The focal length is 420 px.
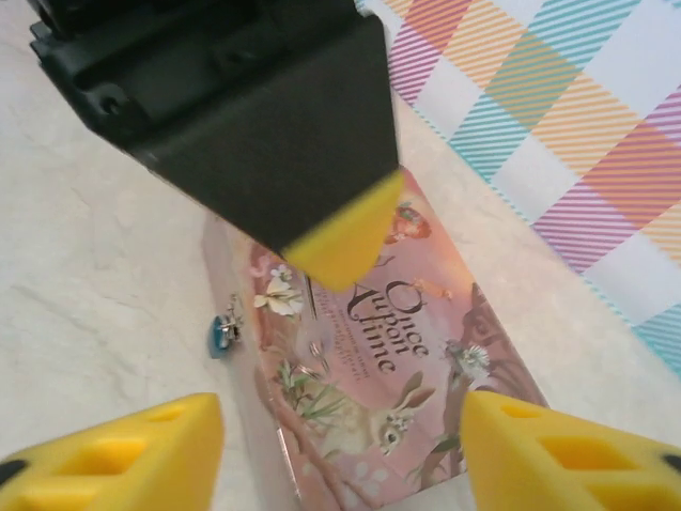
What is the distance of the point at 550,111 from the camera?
1.705 ft

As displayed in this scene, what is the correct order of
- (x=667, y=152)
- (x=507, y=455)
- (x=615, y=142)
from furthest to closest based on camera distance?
1. (x=615, y=142)
2. (x=667, y=152)
3. (x=507, y=455)

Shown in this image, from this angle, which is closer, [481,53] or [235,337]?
[235,337]

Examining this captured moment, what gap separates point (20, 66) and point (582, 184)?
63.1 centimetres

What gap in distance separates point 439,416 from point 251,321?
0.121 metres

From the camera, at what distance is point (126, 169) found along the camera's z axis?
0.379 m

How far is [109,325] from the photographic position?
29.0 cm

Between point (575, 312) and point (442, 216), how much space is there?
0.187m

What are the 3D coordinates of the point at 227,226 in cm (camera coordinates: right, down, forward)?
(-7.3, -1.9, 27.0)

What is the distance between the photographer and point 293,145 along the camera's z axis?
88 millimetres

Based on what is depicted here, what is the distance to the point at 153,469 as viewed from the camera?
62 millimetres

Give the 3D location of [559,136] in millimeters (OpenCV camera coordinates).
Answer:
(271, -147, 519)

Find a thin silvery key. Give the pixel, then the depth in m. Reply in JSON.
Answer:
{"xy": [311, 299], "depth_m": 0.257}

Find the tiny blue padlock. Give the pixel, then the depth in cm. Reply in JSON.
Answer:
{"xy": [222, 336], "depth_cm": 26.4}

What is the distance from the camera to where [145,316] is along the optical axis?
30.3 cm

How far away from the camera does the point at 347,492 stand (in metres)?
0.199

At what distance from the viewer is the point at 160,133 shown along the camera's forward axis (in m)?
0.080

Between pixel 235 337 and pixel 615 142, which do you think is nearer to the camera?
pixel 235 337

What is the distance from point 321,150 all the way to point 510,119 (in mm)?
545
